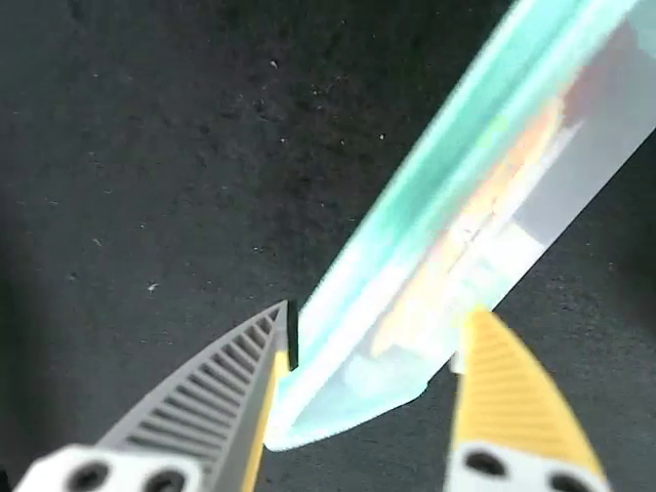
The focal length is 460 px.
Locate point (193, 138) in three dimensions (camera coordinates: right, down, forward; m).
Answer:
(-0.070, -0.057, 0.264)

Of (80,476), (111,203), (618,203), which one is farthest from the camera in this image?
(111,203)

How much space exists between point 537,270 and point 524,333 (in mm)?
36

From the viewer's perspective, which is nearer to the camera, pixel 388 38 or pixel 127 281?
pixel 388 38

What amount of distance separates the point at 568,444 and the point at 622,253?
0.549 feet

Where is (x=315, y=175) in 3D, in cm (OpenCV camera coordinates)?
(-0.1, -3.4, 24.9)

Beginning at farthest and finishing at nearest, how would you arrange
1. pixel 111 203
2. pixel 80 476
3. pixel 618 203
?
1. pixel 111 203
2. pixel 618 203
3. pixel 80 476

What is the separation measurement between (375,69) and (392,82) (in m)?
0.010

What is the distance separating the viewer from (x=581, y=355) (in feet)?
0.766

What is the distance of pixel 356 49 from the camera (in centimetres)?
22.0

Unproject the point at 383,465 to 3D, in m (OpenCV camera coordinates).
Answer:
(0.042, 0.142, 0.295)

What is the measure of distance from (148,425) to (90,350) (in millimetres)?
295

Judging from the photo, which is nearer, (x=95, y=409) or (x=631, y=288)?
(x=631, y=288)

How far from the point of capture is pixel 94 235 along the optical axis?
1.006 ft

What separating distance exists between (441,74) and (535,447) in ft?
0.563

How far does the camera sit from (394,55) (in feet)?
0.706

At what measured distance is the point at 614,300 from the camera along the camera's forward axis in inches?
8.70

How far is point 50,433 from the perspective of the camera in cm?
38.8

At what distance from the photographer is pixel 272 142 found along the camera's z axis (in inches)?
9.89

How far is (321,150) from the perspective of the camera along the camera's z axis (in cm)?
24.3

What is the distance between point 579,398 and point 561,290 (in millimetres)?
61

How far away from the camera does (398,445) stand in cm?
28.6

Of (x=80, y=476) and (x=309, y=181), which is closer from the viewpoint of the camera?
(x=80, y=476)
